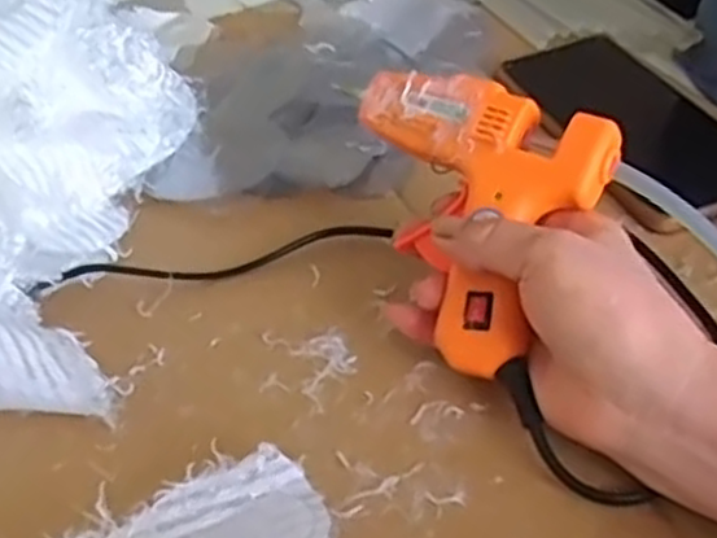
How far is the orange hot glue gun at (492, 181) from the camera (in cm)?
38.7
